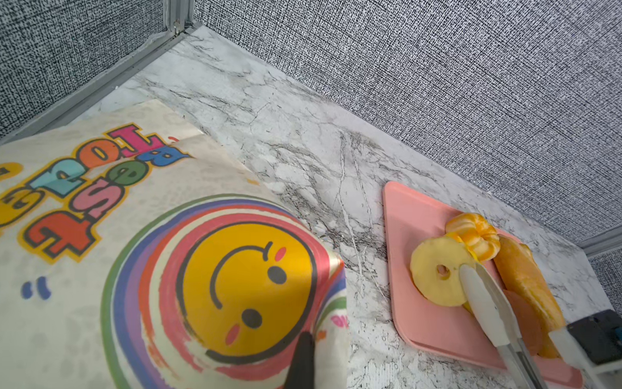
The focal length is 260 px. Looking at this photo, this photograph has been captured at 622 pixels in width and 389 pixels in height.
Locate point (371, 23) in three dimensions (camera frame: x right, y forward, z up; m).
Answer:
(0.116, 0.506, 0.308)

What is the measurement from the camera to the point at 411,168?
572 mm

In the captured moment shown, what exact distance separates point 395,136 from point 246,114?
1.249 ft

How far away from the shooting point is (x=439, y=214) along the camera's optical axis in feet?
1.69

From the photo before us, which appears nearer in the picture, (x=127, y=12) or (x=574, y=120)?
(x=127, y=12)

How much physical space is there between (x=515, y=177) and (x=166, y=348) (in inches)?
31.96

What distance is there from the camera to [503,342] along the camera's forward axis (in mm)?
299

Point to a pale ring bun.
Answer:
(437, 270)

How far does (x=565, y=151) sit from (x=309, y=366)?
800 mm

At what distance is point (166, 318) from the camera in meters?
0.10

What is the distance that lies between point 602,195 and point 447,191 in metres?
0.43

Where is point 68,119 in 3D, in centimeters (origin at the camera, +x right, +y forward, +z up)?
(-29.6, 31.9, 8.5)

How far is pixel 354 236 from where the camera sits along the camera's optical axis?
1.308ft

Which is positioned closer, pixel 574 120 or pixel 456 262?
pixel 456 262

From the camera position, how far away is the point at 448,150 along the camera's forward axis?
645 millimetres

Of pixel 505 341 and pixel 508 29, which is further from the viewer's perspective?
pixel 508 29

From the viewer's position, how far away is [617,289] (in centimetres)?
67.6

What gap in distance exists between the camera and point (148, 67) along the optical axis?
403mm
